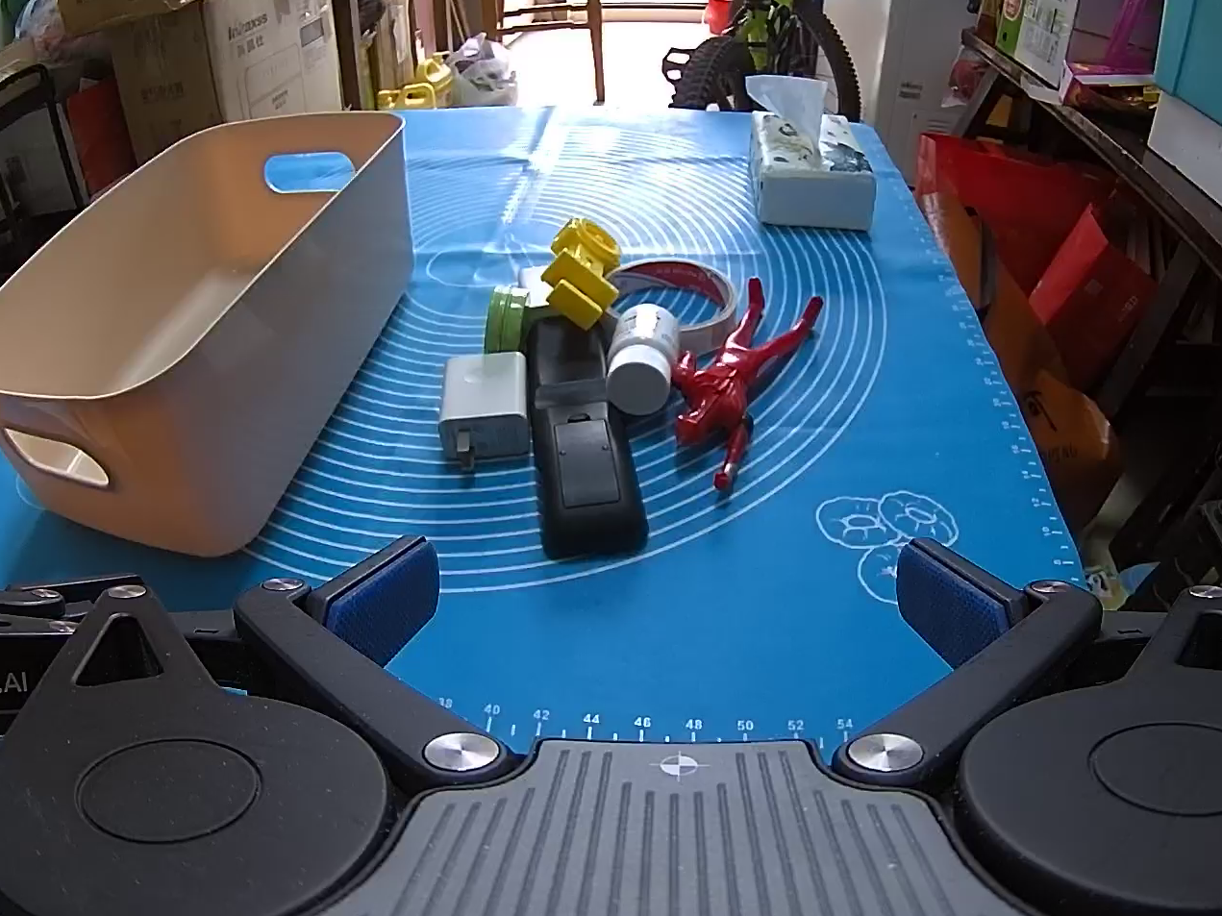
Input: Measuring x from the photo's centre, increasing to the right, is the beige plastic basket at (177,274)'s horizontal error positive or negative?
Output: negative
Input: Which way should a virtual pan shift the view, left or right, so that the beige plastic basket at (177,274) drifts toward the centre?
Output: left
